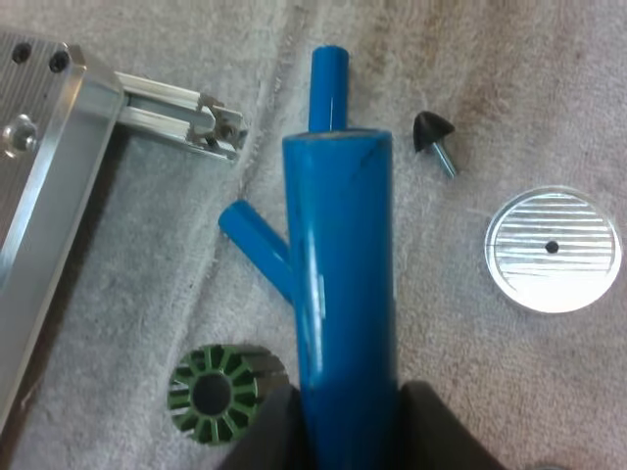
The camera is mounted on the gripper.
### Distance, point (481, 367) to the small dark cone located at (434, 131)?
The distance is about 10.5 centimeters.

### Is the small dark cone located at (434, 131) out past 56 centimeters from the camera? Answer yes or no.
No

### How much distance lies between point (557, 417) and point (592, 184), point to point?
They're about 9.9 centimeters apart.

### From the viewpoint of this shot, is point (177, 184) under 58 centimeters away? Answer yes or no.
Yes

